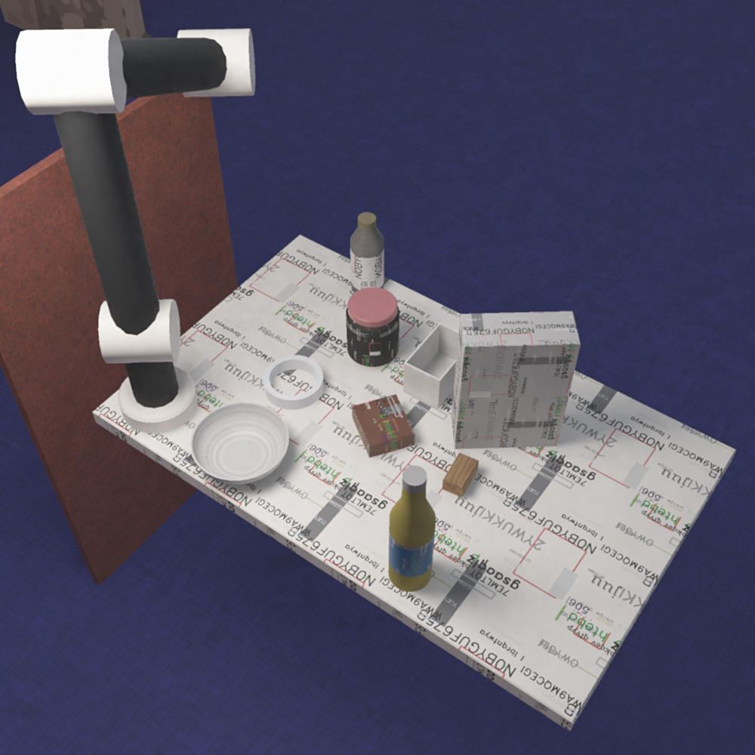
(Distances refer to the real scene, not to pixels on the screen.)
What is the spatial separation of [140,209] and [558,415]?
818 mm

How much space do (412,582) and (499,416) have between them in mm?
283

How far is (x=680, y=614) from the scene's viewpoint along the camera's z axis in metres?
2.141

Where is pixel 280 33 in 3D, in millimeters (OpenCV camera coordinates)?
(-365, -1293, 3714)

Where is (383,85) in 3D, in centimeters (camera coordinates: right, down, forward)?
(2.3, -102.9, 348.5)

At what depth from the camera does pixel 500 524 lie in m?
1.419

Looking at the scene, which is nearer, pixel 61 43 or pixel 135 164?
pixel 61 43

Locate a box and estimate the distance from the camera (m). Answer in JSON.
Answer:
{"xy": [513, 378], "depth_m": 1.387}

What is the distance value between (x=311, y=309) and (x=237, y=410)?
27.1 cm

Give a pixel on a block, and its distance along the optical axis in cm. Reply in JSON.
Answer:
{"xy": [460, 475], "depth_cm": 144.2}

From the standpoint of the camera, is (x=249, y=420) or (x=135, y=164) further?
(x=135, y=164)

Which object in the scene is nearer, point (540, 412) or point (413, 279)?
point (540, 412)

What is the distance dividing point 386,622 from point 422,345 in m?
0.813

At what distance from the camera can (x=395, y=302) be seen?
1.563 meters

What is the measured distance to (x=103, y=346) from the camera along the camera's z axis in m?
1.396

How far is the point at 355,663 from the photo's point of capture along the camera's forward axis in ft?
6.782

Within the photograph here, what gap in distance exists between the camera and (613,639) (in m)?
1.303

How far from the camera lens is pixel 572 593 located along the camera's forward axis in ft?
4.417

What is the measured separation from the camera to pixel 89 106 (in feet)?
3.628
